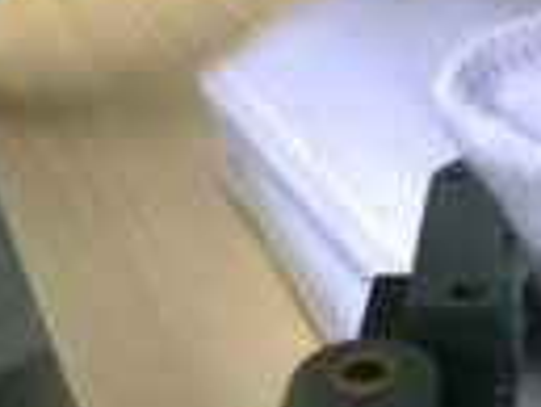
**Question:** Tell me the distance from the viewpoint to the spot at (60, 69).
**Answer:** 302 millimeters

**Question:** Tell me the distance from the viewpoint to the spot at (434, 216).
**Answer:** 91 millimeters

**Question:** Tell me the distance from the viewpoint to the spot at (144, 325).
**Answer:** 220 millimeters

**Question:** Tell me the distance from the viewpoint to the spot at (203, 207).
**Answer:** 236 millimeters

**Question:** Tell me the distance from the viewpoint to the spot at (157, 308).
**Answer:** 221 millimeters

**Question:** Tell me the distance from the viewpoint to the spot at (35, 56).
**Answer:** 313 millimeters

